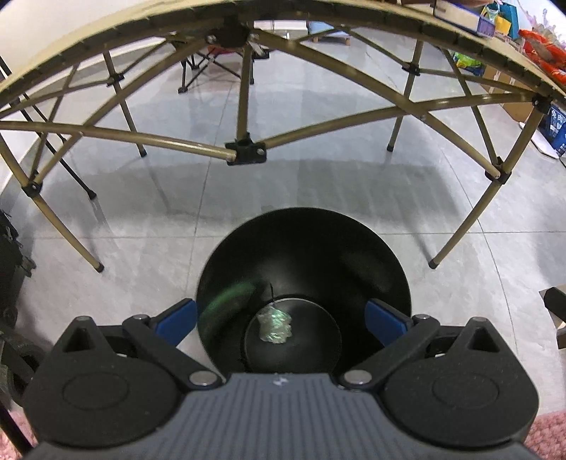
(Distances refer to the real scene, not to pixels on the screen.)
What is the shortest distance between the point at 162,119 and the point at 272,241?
0.851 metres

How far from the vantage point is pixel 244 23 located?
0.168 metres

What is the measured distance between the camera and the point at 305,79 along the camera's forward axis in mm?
1057

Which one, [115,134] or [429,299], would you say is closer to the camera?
[115,134]

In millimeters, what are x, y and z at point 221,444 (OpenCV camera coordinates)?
(-11, 39, 38)

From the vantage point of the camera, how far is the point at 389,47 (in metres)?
1.520

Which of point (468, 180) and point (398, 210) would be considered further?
point (468, 180)

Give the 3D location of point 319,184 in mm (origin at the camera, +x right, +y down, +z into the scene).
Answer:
(101, -140, 690)

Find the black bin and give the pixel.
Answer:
(304, 268)

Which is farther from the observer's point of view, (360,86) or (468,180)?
(360,86)

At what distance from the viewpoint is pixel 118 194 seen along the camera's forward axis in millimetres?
679

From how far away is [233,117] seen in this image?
0.870 m

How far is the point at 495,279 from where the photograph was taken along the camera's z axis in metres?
0.536

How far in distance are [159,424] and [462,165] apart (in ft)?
3.416

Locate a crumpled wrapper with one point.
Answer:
(275,325)

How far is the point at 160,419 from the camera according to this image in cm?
4.1

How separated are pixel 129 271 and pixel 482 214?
1.006m

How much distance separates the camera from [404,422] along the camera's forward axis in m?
0.041

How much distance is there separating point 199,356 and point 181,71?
1.392 meters
